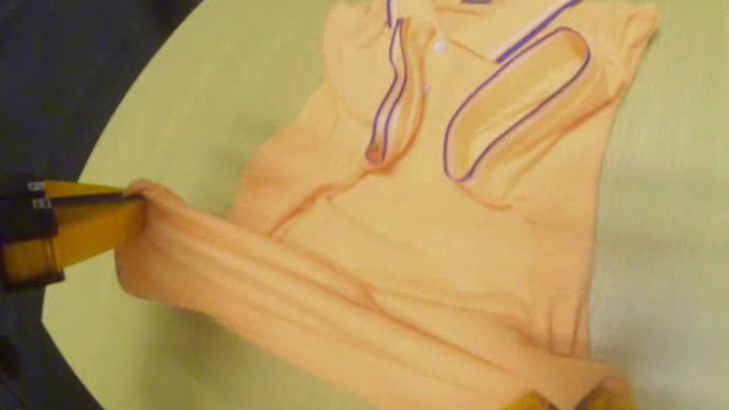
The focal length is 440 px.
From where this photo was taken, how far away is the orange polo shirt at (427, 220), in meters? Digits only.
0.265
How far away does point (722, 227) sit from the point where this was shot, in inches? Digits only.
6.9
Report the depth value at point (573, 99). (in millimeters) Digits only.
226
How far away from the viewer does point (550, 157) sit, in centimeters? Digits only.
24.0
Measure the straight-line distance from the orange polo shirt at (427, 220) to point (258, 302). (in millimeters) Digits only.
126
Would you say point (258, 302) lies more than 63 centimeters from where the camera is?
no
